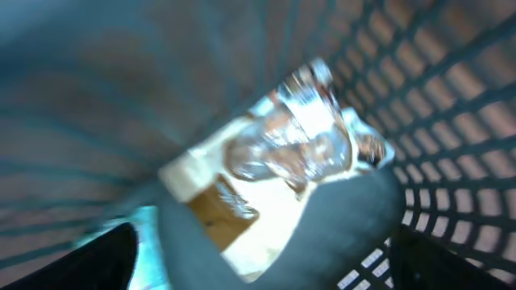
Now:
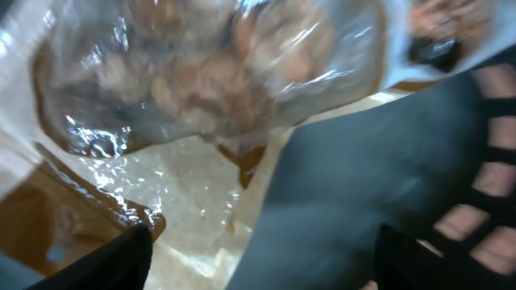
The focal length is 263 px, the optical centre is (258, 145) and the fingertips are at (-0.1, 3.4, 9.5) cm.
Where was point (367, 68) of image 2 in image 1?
[346, 161]
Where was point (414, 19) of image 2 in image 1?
[360, 145]
